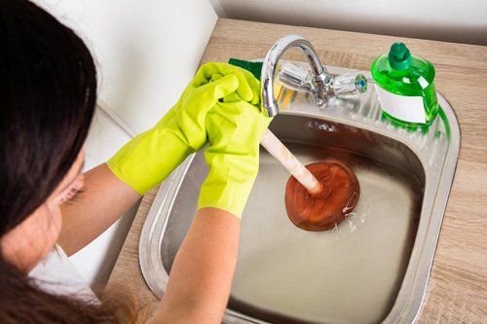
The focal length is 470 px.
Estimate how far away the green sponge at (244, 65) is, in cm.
86.5
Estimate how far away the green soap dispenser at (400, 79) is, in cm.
76.5
